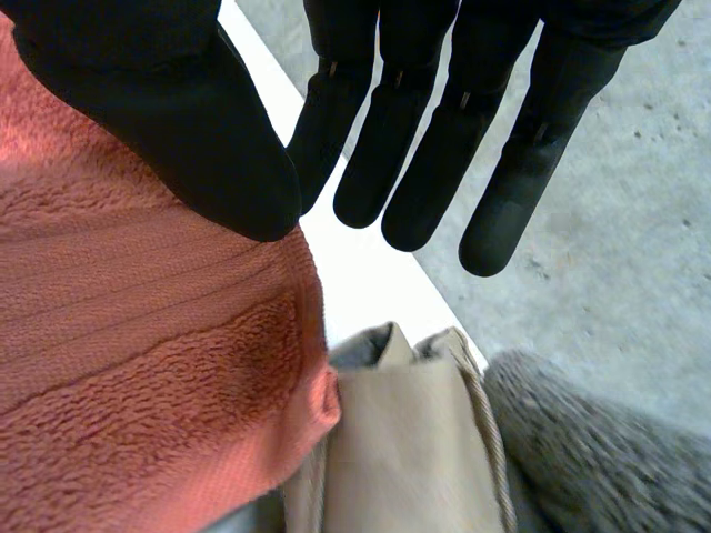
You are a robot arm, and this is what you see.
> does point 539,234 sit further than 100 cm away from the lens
no
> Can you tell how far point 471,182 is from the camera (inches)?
Looks like 19.7 in.
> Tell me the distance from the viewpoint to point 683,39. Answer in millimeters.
Roughly 417 mm.
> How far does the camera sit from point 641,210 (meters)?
I'd estimate 0.443 m.
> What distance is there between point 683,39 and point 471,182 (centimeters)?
23.5 cm
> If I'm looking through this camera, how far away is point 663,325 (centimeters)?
I'd say 44.5 cm.
